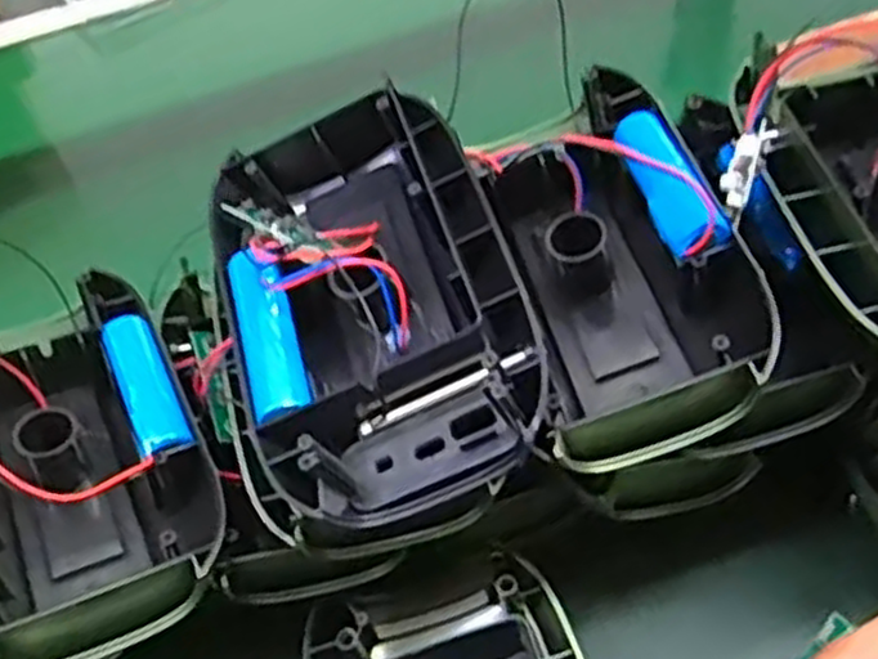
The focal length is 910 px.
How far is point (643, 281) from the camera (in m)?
0.301
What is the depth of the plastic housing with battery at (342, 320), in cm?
31.7
